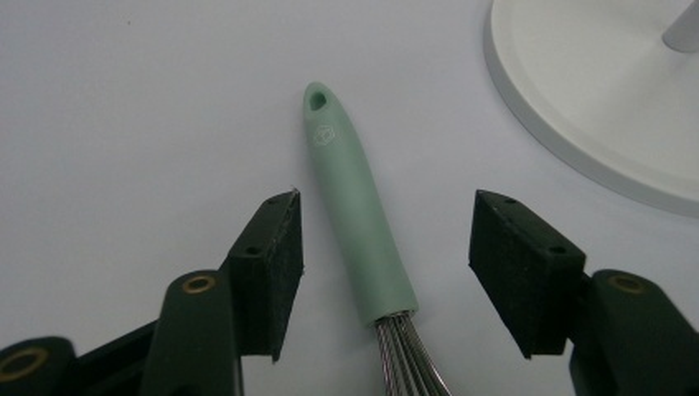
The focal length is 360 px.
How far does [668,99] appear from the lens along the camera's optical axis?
0.598 ft

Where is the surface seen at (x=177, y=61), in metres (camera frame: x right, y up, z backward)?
(-0.103, 0.082, -0.214)

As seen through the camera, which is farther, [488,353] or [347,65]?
[347,65]

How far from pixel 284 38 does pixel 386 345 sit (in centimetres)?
18.6

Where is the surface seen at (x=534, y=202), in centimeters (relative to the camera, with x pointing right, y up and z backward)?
(8.9, -0.2, -16.8)

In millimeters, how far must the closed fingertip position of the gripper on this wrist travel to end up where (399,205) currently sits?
59

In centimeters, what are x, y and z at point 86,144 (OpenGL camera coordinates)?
(-14.1, 2.8, -19.0)

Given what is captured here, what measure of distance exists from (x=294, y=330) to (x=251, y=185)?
0.237 ft

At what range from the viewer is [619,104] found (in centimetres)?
18.1

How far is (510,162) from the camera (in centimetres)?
17.8

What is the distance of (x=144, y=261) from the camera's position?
0.528 feet

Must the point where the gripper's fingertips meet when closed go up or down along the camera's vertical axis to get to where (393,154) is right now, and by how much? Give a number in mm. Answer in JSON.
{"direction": "up", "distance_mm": 29}

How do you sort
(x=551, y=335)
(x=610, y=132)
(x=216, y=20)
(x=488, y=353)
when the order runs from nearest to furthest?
(x=551, y=335)
(x=488, y=353)
(x=610, y=132)
(x=216, y=20)

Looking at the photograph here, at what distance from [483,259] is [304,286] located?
3.32 inches

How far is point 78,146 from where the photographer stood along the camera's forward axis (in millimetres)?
190

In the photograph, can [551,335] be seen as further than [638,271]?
No

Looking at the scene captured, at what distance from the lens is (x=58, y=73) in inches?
8.42

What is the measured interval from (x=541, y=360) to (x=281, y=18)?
0.761ft

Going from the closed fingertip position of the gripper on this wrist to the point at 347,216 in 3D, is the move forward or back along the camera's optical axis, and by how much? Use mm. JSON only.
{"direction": "forward", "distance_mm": 30}

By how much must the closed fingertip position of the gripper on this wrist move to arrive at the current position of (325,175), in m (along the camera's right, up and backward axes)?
(-0.020, 0.016, -0.043)

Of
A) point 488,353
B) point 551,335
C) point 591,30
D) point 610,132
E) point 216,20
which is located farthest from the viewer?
point 216,20

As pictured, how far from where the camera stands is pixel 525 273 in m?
0.076

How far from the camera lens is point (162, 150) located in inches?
7.35

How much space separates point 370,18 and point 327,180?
130 millimetres

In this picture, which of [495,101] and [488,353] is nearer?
[488,353]

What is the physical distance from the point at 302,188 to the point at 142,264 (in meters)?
0.080

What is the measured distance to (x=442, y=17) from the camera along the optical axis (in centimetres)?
22.4
